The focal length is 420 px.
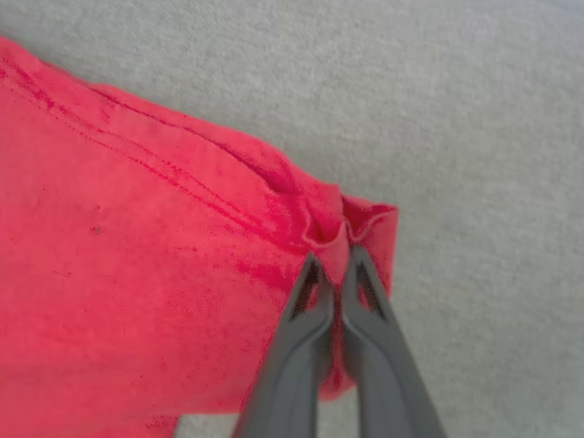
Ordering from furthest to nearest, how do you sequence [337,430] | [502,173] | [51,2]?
[51,2], [502,173], [337,430]

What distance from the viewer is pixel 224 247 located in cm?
17.1

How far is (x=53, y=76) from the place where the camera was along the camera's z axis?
0.190 metres

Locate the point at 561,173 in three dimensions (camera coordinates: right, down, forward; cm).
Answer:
(12.6, -2.2, 18.2)

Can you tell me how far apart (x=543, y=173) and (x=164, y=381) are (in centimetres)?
18.6

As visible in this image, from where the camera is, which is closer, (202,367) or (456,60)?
(202,367)

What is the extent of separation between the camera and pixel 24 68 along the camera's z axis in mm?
191

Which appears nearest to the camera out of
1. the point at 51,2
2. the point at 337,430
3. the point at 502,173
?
the point at 337,430

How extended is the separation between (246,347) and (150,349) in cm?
3.7

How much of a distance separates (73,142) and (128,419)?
0.117 metres

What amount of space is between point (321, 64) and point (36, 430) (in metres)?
0.192

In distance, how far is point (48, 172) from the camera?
0.183m

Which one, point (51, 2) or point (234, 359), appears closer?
point (234, 359)

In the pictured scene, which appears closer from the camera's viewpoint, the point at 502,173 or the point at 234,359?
the point at 234,359

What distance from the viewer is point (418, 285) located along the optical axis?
0.562ft

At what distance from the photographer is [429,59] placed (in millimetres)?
197

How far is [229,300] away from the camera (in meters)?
0.167

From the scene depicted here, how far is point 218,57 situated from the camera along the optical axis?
19.7cm

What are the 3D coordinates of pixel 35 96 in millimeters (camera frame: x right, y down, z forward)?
(-111, -53, 189)

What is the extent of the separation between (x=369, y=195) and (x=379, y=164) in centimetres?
1.6

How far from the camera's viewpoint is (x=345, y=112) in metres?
0.189

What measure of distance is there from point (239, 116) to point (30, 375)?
0.133 metres

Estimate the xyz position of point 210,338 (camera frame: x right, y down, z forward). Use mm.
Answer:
(-32, 47, 164)
